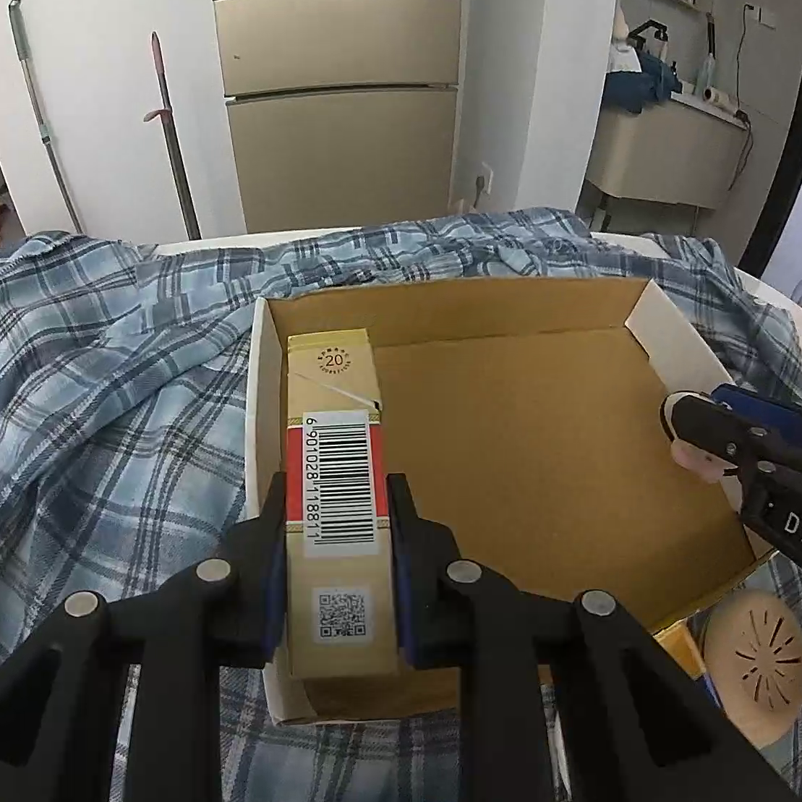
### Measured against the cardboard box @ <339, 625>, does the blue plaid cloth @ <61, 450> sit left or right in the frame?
Left.

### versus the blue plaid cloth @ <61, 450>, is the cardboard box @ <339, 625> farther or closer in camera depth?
Closer.

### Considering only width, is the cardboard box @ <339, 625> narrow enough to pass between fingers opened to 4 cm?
Yes.

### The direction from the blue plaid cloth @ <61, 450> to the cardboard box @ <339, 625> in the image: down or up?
Down.

